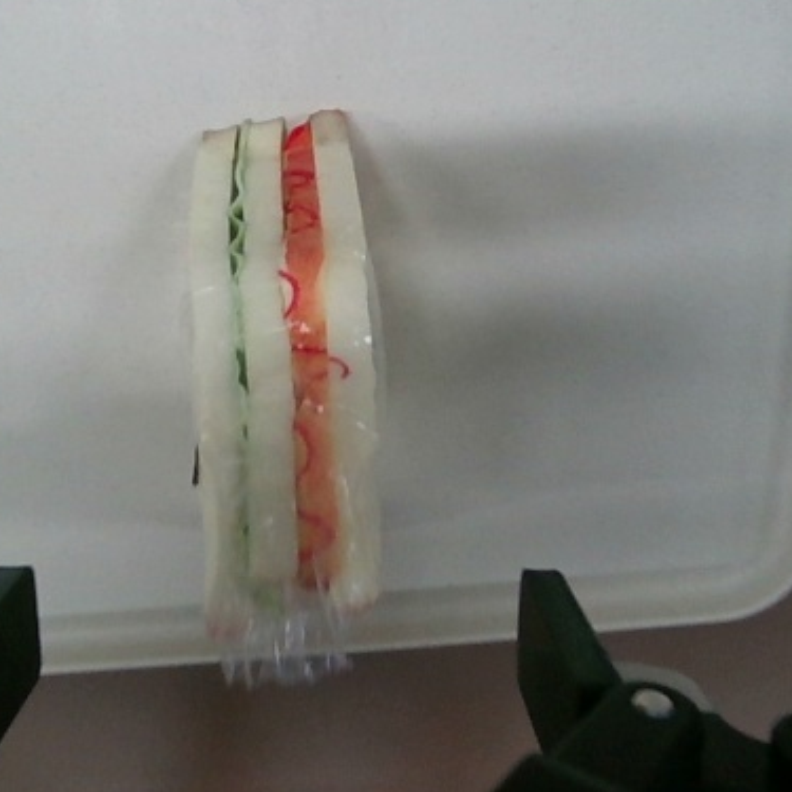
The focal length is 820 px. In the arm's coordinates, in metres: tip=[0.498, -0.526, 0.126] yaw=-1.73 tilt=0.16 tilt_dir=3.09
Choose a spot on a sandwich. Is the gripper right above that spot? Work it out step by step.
Sandwich: at (286, 372)
Spot straight below the gripper: (291, 487)
Error right in the image ~ -0.001 m
Error up in the image ~ 0.026 m
Image right, in the arm's axes = (cos(yaw), sin(yaw)) = (cos(-1.73), sin(-1.73)) = (-0.159, -0.987)
Image up, in the arm's axes = (-sin(yaw), cos(yaw)) = (0.987, -0.159)
Move = error right * image right + error up * image up = -0.001 * (-0.159, -0.987) + 0.026 * (0.987, -0.159) = (0.026, -0.003) m
New position = tip + move = (0.498, -0.526) + (0.026, -0.003) = (0.524, -0.529) m
Length of the move = sqrt(0.026**2 + (-0.003)**2) = 0.026 m
Lined up (within 0.02 m)? 0.026 >= 0.02, so no
